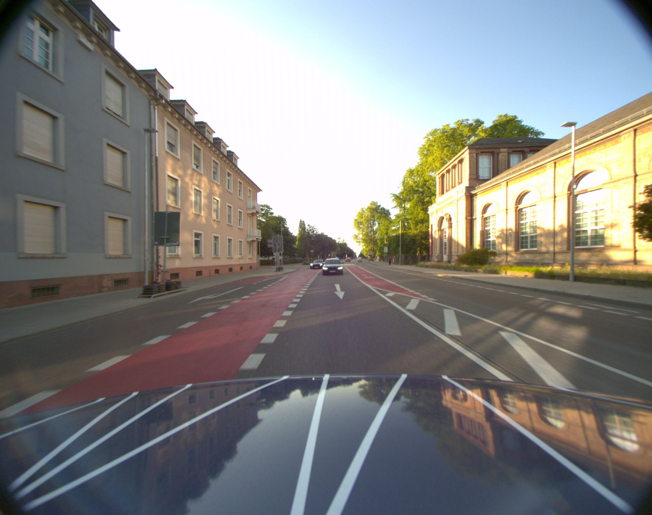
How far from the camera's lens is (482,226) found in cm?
2827

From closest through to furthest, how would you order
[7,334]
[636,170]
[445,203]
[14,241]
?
[7,334]
[14,241]
[636,170]
[445,203]

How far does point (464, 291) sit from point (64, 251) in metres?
17.4

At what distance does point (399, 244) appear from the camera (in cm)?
4550

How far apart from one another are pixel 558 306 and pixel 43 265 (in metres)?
18.4

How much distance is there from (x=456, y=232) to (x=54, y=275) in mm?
37512

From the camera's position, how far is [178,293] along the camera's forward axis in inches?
439

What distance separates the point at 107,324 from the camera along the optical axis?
6.58 m

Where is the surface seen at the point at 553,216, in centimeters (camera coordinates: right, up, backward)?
(1917, 370, -1942)

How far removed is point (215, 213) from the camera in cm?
2090

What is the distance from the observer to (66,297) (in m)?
9.00

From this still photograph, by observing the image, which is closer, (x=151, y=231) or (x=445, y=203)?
(x=151, y=231)

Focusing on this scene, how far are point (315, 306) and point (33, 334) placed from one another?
7179 millimetres

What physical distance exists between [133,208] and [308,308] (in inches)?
452

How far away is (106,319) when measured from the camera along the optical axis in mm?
7020

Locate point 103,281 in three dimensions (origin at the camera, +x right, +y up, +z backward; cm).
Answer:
(-1021, -96, -1045)

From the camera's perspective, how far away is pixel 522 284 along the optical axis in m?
13.0

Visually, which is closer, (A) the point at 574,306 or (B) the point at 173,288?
(A) the point at 574,306

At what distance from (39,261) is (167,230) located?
13.1 feet

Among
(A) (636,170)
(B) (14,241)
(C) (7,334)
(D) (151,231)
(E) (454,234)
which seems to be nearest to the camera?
(C) (7,334)

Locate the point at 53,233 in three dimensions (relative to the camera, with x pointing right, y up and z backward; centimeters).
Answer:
(-1045, 101, -875)

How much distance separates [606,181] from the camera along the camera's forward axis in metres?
15.8

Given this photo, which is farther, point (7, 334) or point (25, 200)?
point (25, 200)
